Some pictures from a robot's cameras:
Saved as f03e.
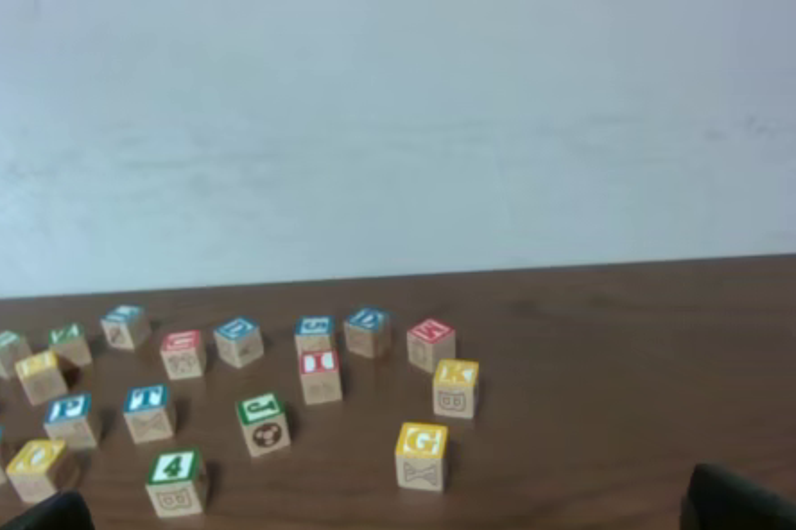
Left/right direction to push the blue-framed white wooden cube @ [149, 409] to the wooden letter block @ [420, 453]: right.
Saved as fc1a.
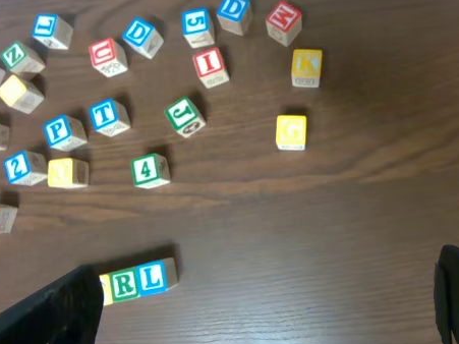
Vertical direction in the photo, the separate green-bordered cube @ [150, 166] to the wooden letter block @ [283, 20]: up.
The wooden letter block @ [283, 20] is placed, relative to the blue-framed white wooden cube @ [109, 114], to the right in this shot.
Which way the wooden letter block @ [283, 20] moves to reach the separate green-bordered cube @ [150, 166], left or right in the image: left.
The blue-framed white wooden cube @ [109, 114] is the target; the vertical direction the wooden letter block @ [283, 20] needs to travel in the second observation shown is down.
